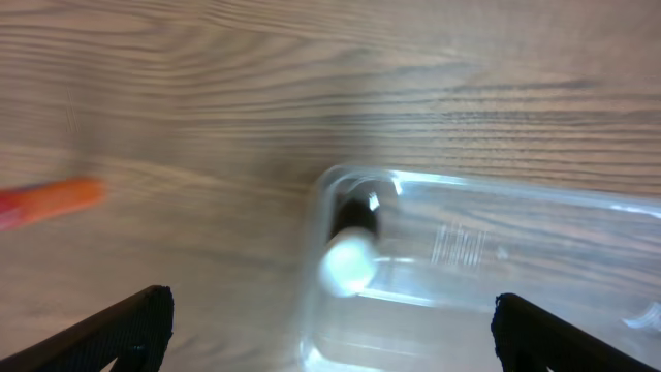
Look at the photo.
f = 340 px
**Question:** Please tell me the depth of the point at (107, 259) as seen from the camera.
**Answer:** It's about 0.313 m away.

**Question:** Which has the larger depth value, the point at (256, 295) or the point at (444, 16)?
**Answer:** That's the point at (256, 295).

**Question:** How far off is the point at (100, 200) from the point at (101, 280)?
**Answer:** About 0.077 m, straight-line.

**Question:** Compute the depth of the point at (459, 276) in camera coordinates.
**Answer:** Somewhere near 0.295 m.

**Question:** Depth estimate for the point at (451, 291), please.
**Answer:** Looks like 0.298 m.

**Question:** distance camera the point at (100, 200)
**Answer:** I'd say 0.304 m.

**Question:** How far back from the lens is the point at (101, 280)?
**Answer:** About 0.316 m.

